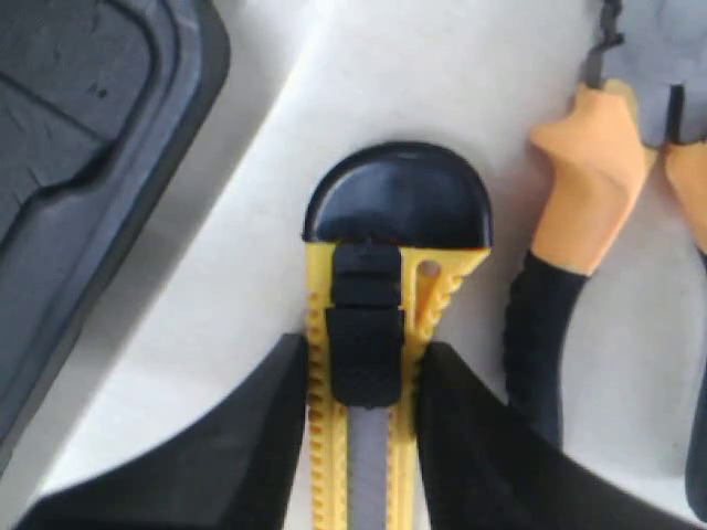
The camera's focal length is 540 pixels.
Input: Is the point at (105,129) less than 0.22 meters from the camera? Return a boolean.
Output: true
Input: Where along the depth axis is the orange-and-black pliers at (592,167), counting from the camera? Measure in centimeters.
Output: approximately 9.4 centimeters
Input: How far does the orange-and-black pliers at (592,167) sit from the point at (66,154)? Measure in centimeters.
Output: approximately 9.7 centimeters
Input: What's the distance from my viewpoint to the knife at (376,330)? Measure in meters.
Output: approximately 0.109 meters
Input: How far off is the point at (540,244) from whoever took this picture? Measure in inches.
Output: approximately 4.1 inches
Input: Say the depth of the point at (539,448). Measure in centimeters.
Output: approximately 7.7 centimeters
